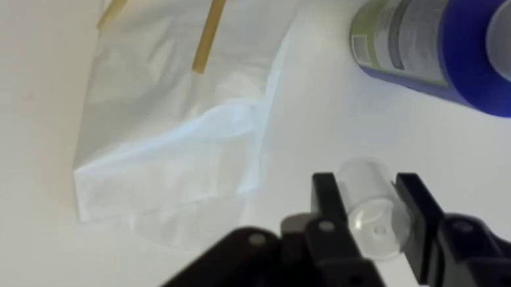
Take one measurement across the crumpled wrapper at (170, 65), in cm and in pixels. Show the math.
True size ≈ 10.1 cm
Opposite edges: (97, 44), (272, 96)
Size in the image = √((272 − 97)² + (96 − 44)²) = 183 px
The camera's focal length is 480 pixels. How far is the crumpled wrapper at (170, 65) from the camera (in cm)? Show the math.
Depth = focal length × true size ÷ size in the image = 480 × 10.1 ÷ 183 = 26.5 cm
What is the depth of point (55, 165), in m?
0.283
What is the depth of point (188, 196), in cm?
29.1
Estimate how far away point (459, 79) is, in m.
0.161
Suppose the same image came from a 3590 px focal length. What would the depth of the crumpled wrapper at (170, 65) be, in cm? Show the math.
Depth = focal length × true size ÷ size in the image = 3590 × 10.1 ÷ 183 = 198.1 cm
